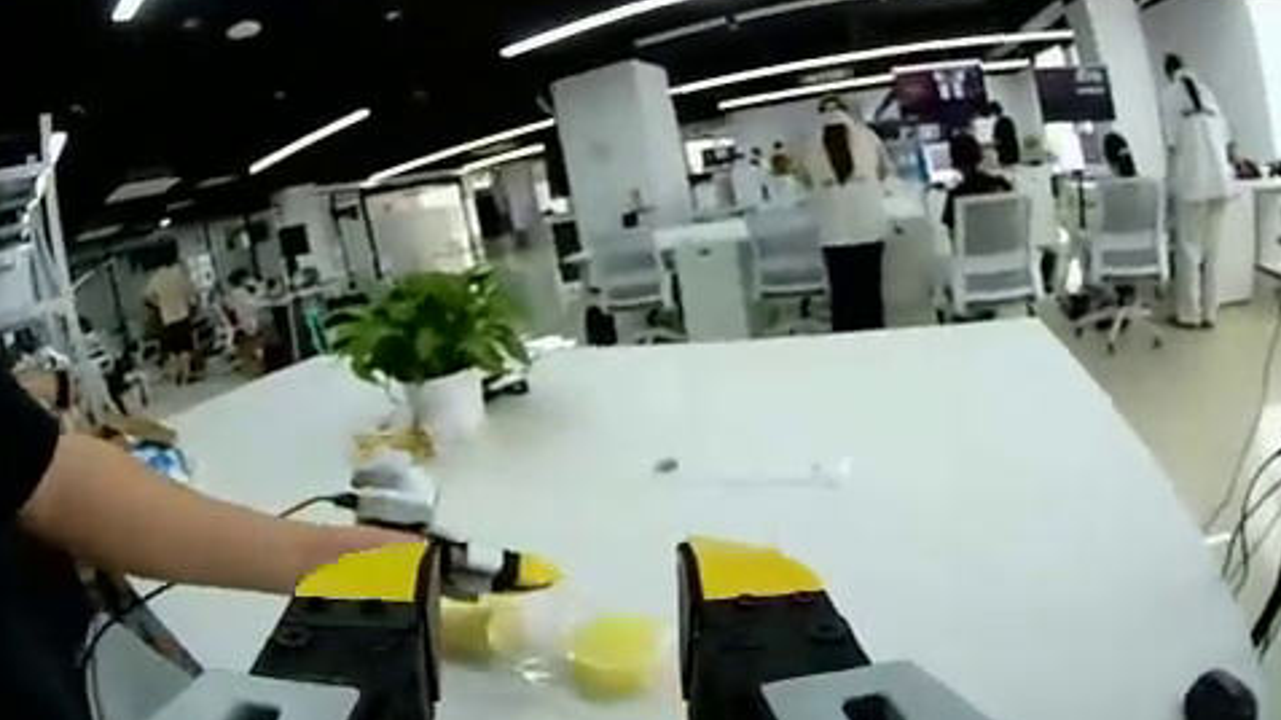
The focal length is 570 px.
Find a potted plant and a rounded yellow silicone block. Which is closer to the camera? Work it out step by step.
Potted plant: at (441, 331), depth ≈ 96.9 cm
Rounded yellow silicone block: at (616, 648), depth ≈ 40.1 cm
Compare the depths: 40.1 < 96.9
Closer: rounded yellow silicone block
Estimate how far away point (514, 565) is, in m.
0.443
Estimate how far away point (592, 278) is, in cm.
388.6
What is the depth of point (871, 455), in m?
0.646
